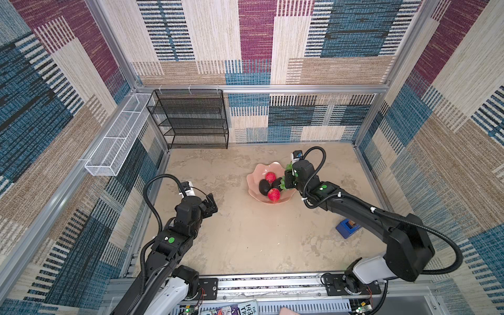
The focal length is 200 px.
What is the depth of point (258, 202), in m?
0.93
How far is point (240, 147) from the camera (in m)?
1.22
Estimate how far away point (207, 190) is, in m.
1.02
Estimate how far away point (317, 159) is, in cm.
116.2
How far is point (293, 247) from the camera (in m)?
0.85
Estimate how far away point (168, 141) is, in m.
1.24
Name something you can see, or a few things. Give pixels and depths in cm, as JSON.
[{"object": "black wire shelf rack", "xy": [185, 121], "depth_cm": 114.1}]
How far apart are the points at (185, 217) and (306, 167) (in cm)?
38.9
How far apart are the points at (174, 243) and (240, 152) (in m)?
0.76
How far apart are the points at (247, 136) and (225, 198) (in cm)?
42.2
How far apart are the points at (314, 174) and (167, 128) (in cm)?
91.4
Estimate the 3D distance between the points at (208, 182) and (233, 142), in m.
0.33
